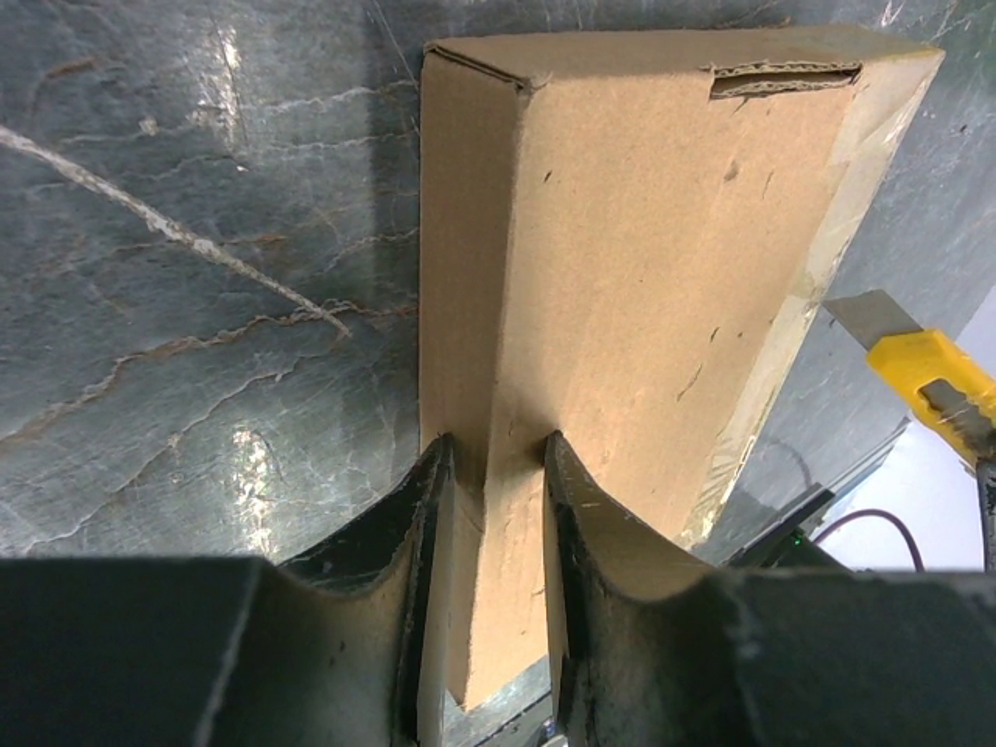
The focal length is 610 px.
Q: Compared with the right side of the image, does the left side show less or more of the yellow box cutter?
A: less
Q: Would a small rightward step of the gripper, as seen by the wrist camera, shrink its side-to-side gap to the yellow box cutter?
A: yes
